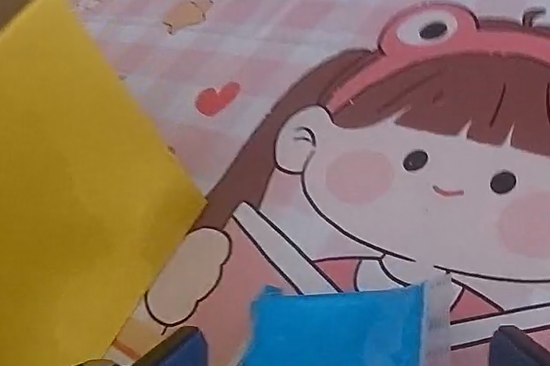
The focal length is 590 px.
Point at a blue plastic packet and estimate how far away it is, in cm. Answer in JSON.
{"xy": [361, 355], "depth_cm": 15.6}
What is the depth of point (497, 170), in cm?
21.6
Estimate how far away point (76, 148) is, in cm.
18.3
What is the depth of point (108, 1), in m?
0.42
